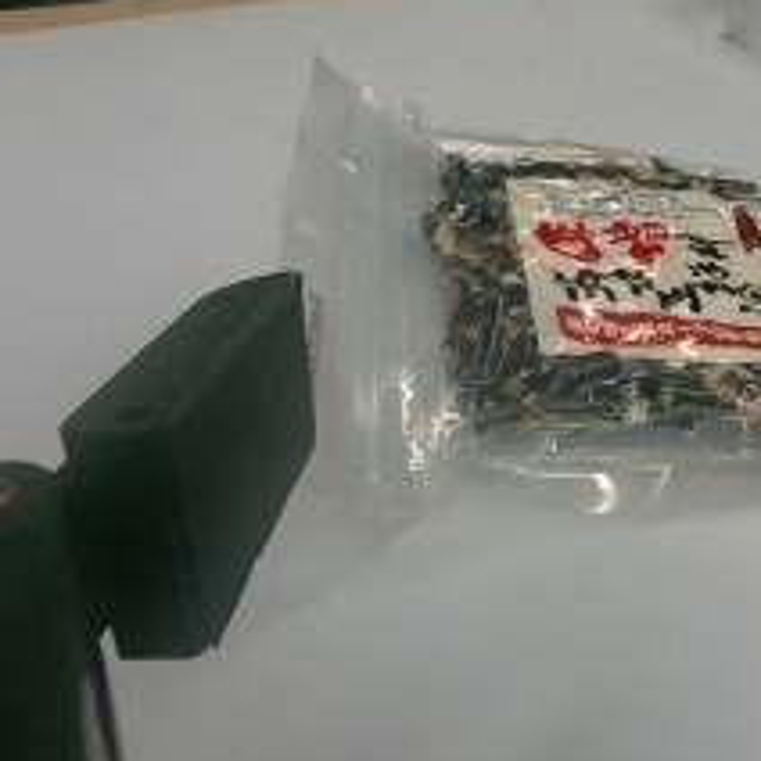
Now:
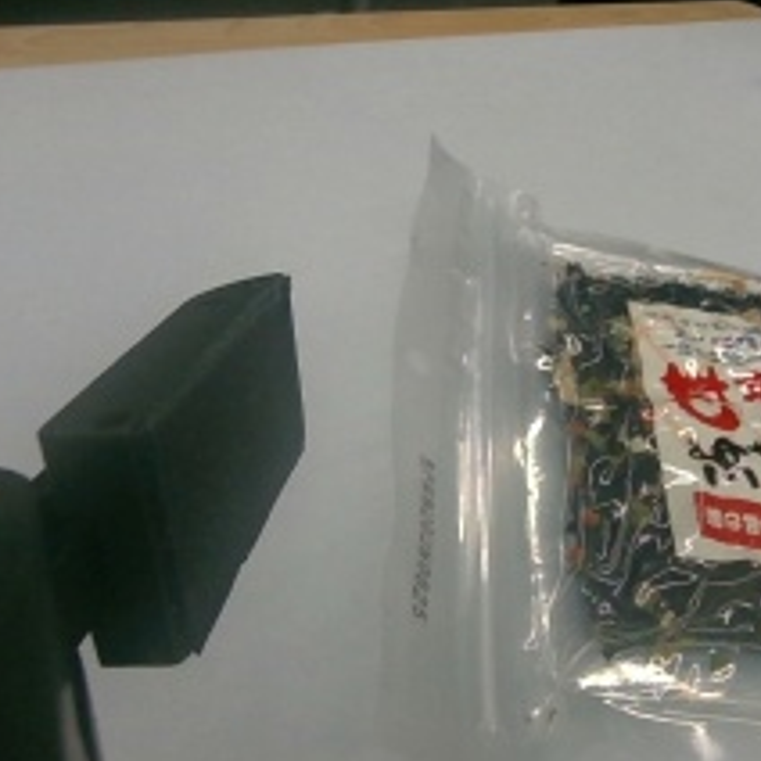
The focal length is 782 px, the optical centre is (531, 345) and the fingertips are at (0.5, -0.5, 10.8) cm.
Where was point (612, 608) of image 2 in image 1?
[483, 395]
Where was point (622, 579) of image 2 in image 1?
[493, 375]
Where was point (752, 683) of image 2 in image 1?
[606, 442]
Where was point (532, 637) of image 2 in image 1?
[415, 423]
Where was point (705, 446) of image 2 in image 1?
[568, 275]
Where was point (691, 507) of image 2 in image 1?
[554, 319]
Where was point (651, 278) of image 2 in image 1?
[526, 159]
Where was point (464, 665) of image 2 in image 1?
[352, 441]
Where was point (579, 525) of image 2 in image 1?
[455, 340]
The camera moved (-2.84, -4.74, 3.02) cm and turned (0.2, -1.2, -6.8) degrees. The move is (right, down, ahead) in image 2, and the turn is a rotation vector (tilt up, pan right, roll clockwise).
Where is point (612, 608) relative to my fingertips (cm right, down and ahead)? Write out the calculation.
Match in image 1: (483, 395)
Lens distortion: small
With the camera's turn undone = (483, 395) rotated by (-0.2, 1.2, 6.8) degrees = (494, 393)
Shift in y = 393 − 608 = -215 px
Pixels from centre = 393 − 345 = 48 px
Depth = (focal length × move down − pixels from centre × move ahead) / shift = (782 × (-4.74) − 48 × 3.02) / (-215) = (-3706.68 − 144.96) / (-215) = -3851.64 / (-215) = 17.9 cm
Right of the camera = (x − centre x) × depth / focal length = (612 − 531) × 17.9 / 782 = 1.9 cm
Down from the camera = (y − centre y) × depth / focal length = (608 − 345) × 17.9 / 782 = 6.0 cm
From the fingertips = (right, down, depth) − fingertips = (1.9, 6.0, 17.9) − (0.5, -0.5, 10.8) = (1.4, 6.5, 7.1) cm
Would closing now pinch that exact spot? no
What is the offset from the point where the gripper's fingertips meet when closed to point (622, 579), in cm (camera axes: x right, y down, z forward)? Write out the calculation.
Match in image 1: (493, 375)
Lens distortion: small
With the camera's turn undone = (493, 375) rotated by (-0.2, 1.2, 6.8) degrees = (506, 374)
Shift in y = 374 − 579 = -205 px
Pixels from centre = 374 − 345 = 29 px
Depth = (focal length × move down − pixels from centre × move ahead) / shift = (782 × (-4.74) − 29 × 3.02) / (-205) = (-3706.68 − 87.58) / (-205) = -3794.26 / (-205) = 18.5 cm
Right of the camera = (x − centre x) × depth / focal length = (622 − 531) × 18.5 / 782 = 2.2 cm
Down from the camera = (y − centre y) × depth / focal length = (579 − 345) × 18.5 / 782 = 5.5 cm
From the fingertips = (right, down, depth) − fingertips = (2.2, 5.5, 18.5) − (0.5, -0.5, 10.8) = (1.7, 6.0, 7.7) cm
Would closing now pinch that exact spot? no
